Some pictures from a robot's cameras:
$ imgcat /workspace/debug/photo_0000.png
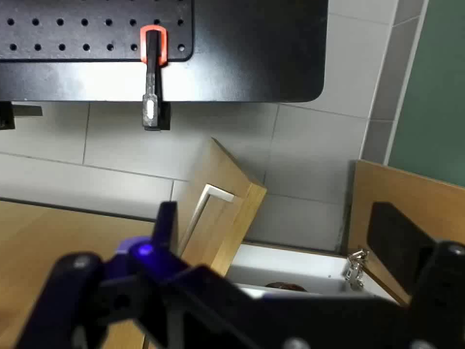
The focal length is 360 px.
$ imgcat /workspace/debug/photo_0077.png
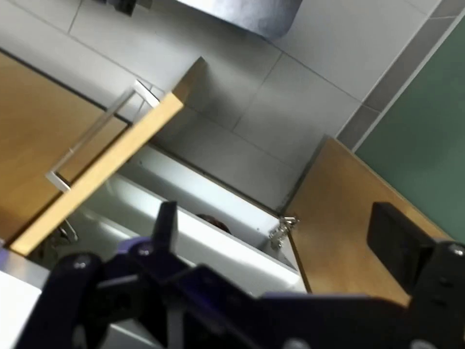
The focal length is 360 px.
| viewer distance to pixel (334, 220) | 874 mm |
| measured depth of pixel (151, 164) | 1082 mm |
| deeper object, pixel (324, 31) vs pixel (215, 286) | pixel (324, 31) |
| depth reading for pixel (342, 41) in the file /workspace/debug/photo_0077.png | 1117 mm |
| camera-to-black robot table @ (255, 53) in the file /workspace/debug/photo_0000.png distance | 416 mm |
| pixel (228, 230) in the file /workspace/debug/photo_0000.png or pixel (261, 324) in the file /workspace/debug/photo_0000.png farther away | pixel (228, 230) in the file /workspace/debug/photo_0000.png |
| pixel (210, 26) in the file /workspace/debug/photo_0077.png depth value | 1074 mm |
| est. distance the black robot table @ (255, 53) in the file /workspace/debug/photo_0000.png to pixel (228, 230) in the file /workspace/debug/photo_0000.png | 205 mm |
